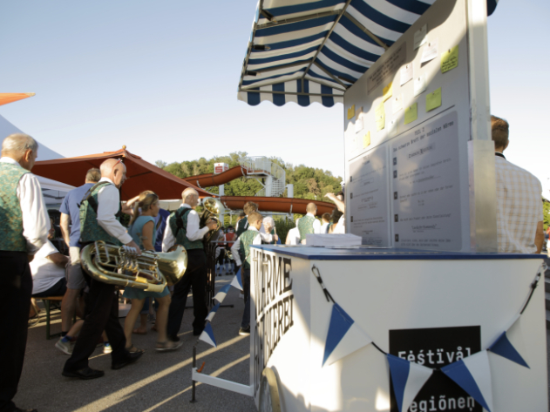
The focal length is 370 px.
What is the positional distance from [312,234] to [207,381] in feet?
4.51

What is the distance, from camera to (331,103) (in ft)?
14.4

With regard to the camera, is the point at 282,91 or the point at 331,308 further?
the point at 282,91

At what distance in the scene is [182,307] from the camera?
4687 mm

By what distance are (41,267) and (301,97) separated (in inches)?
155

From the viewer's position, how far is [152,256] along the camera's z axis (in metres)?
3.71

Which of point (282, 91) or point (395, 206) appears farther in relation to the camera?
point (282, 91)

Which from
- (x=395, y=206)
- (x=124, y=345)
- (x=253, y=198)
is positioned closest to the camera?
(x=395, y=206)

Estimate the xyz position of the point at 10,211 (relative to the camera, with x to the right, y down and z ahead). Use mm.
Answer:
(-1845, 36, 2633)

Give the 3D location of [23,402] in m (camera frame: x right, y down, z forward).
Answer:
(-1.99, 1.56, 3.00)

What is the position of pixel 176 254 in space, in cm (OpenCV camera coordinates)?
(-105, 52, 399)

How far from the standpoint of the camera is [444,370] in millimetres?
1508

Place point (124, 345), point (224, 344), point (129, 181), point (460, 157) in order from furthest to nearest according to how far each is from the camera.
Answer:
point (129, 181), point (224, 344), point (124, 345), point (460, 157)

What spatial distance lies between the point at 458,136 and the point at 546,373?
4.07 ft

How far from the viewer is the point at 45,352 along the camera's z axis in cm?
432

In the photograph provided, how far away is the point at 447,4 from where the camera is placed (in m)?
2.31

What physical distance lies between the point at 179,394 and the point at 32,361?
1965mm

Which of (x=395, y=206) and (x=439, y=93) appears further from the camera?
(x=395, y=206)

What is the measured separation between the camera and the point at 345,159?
400 centimetres

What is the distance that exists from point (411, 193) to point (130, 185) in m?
7.16

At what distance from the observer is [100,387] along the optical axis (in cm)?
330

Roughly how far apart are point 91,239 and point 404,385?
3033 mm

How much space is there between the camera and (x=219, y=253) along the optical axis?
1429 cm
